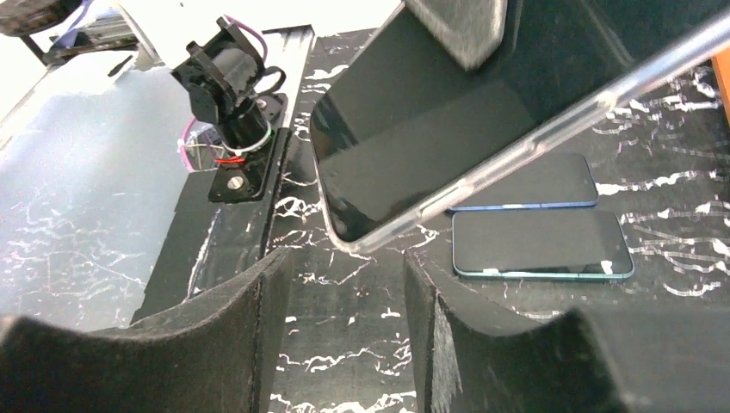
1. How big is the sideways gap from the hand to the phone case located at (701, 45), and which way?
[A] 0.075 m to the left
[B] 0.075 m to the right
[B] 0.075 m to the right
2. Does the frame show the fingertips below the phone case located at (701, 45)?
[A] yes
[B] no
[A] yes
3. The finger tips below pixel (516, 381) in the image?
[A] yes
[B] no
[B] no
